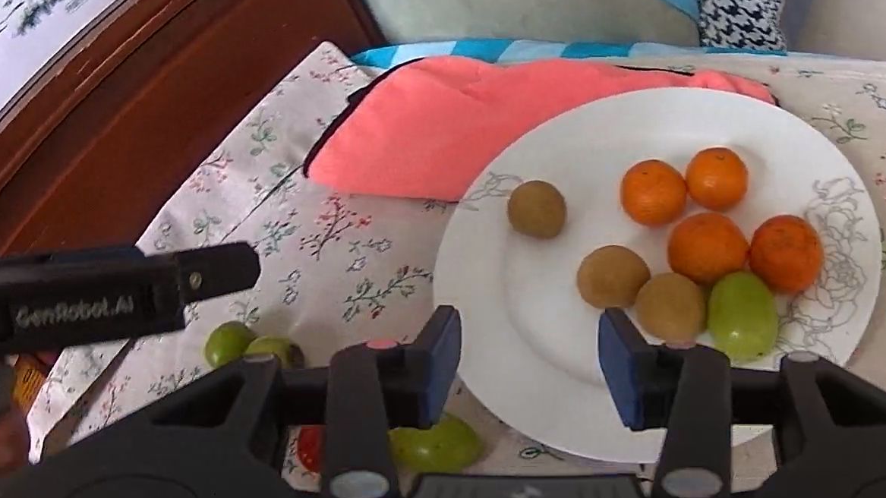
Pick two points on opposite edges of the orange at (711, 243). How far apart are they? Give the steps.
Actual size ≈ 3.3 cm
Edge pixels: (669, 266), (739, 229)
Size in the image = √((739 − 669)² + (266 − 229)²) = 79 px
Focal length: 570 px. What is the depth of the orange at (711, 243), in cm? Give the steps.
Depth = focal length × actual size ÷ size in the image = 570 × 3.3 ÷ 79 = 23.8 cm
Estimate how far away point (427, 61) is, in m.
0.408
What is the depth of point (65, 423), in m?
0.299
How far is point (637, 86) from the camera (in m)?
0.332
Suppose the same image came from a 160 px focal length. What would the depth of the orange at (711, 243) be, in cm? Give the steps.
Depth = focal length × actual size ÷ size in the image = 160 × 3.3 ÷ 79 = 6.7 cm
